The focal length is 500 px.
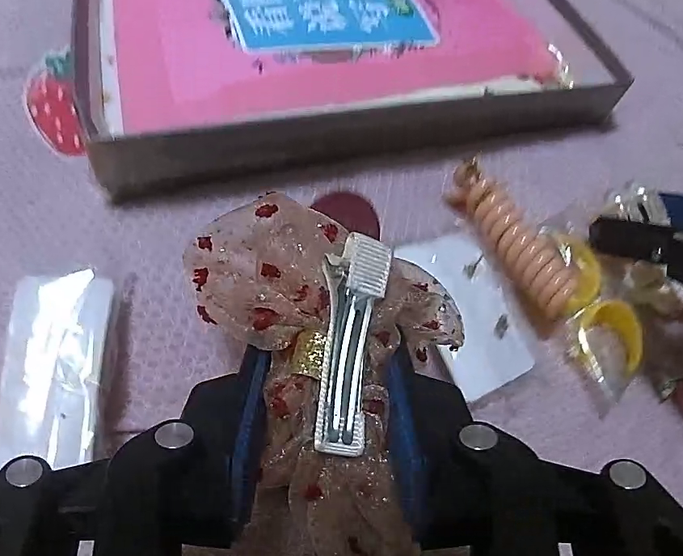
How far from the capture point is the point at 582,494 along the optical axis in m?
0.07

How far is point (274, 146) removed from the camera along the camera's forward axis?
0.19 meters

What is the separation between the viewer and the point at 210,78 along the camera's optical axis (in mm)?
226

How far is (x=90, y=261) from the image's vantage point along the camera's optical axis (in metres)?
0.17

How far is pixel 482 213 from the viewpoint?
0.20m

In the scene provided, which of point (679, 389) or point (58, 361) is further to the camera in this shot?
point (679, 389)

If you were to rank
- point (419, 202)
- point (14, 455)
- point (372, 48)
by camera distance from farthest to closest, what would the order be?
point (372, 48) > point (419, 202) > point (14, 455)

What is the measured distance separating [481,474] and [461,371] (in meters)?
0.10

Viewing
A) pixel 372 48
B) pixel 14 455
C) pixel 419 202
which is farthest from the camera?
pixel 372 48

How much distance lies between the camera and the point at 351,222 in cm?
18.0

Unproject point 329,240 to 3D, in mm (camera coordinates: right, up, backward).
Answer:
(-3, 10, -136)

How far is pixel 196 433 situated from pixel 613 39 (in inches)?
16.53

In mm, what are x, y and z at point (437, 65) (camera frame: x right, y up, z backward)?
(57, 122, -267)

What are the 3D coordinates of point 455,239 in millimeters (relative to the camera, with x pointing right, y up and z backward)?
(47, 15, -202)

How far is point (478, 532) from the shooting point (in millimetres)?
66

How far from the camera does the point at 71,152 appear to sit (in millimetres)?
191

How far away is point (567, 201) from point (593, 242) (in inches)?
1.17

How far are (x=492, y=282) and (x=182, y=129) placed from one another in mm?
134

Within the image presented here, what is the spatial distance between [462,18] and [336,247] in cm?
24.5

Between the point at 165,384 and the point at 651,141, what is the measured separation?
32.4 centimetres

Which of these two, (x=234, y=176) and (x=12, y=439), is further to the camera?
(x=234, y=176)

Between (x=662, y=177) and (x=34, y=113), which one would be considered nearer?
(x=34, y=113)

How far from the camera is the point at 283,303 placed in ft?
0.41
